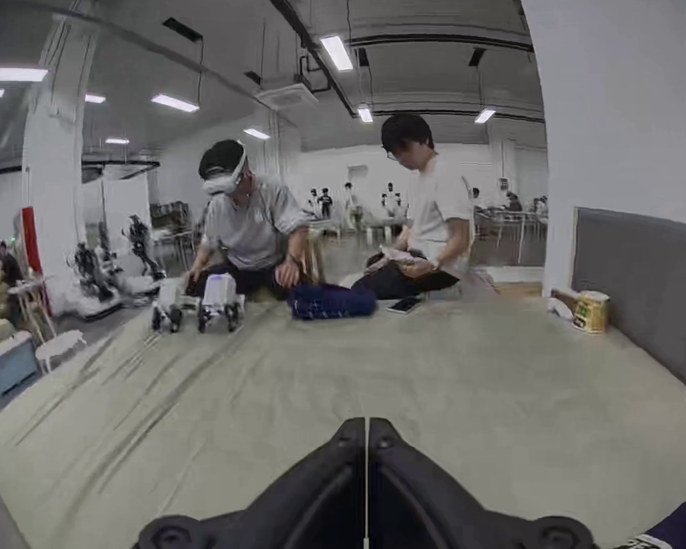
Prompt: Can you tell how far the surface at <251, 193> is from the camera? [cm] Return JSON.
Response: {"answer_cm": 133.8}

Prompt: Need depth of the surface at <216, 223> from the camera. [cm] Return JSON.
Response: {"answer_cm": 138.8}

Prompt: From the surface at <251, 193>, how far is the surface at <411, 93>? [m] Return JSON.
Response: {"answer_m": 8.923}

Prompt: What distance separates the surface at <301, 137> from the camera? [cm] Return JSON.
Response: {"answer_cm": 843.8}

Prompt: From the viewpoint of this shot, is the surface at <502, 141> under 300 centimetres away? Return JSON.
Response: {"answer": false}

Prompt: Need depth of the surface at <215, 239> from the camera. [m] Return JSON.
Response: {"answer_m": 1.419}

